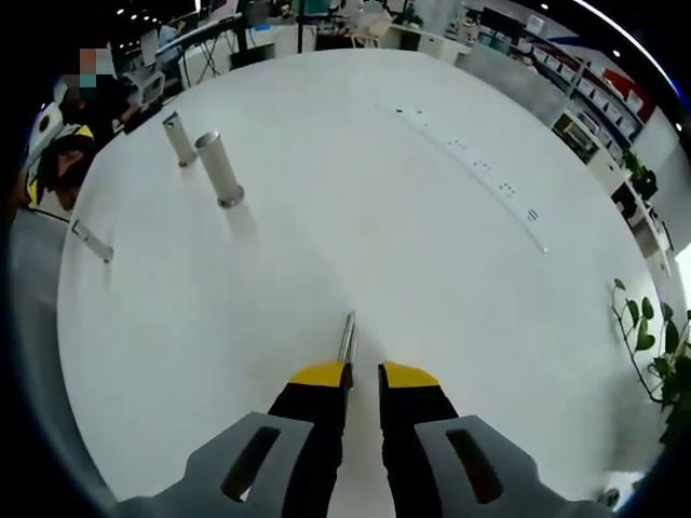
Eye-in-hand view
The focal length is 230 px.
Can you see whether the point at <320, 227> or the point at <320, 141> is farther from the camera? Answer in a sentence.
Of the point at <320, 227> and the point at <320, 141>, the one with the larger depth is the point at <320, 141>.
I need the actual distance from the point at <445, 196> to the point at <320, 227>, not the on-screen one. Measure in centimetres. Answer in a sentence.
The distance from the point at <445, 196> to the point at <320, 227> is 11.8 centimetres.
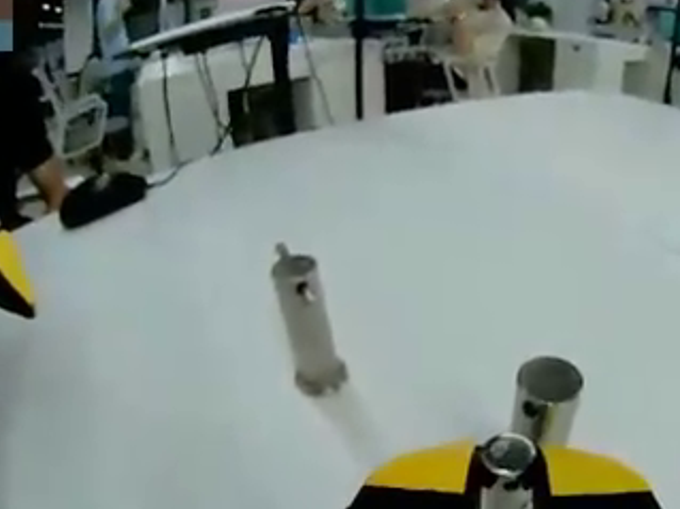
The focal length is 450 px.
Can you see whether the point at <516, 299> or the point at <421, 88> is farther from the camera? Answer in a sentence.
Of the point at <516, 299> and the point at <421, 88>, the one with the larger depth is the point at <421, 88>.
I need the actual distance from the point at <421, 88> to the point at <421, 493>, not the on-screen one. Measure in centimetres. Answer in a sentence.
The distance from the point at <421, 88> to the point at <421, 493> is 228.5 centimetres.
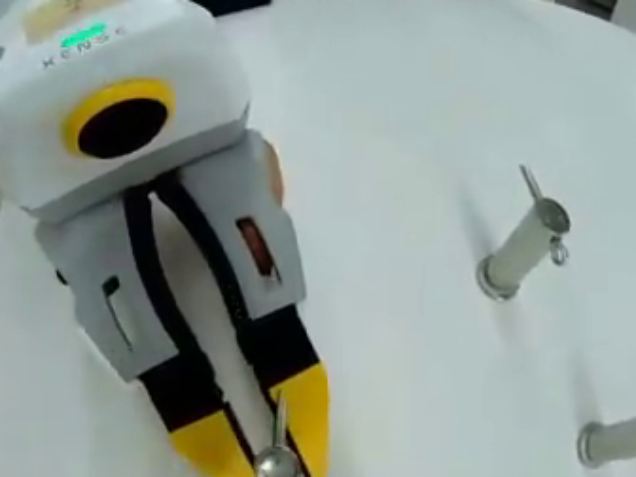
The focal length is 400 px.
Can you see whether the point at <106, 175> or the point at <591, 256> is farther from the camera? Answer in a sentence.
Of the point at <106, 175> and the point at <591, 256>, the one with the larger depth is the point at <591, 256>.
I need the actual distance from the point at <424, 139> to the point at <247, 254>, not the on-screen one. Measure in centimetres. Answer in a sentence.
The distance from the point at <424, 139> to the point at <247, 254> is 17.7 centimetres.
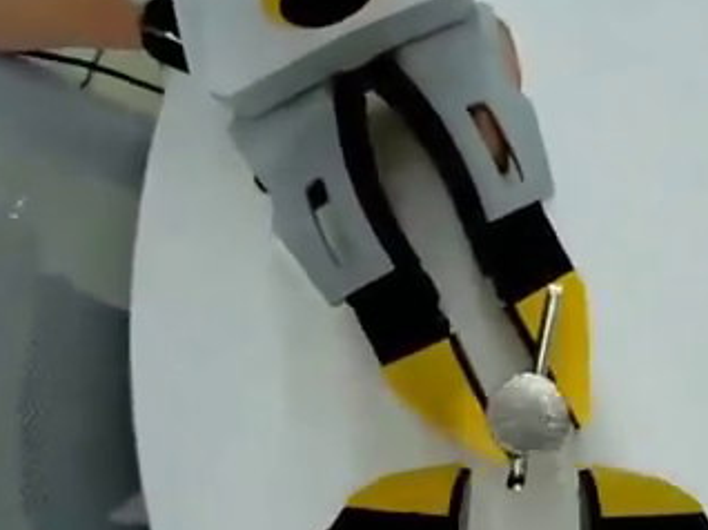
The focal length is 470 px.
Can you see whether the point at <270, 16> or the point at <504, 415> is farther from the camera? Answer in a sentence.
Of the point at <270, 16> and the point at <504, 415>, the one with the larger depth is the point at <504, 415>.
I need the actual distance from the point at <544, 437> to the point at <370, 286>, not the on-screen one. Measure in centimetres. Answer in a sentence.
The distance from the point at <544, 437> to the point at <370, 286> is 6.1 centimetres.
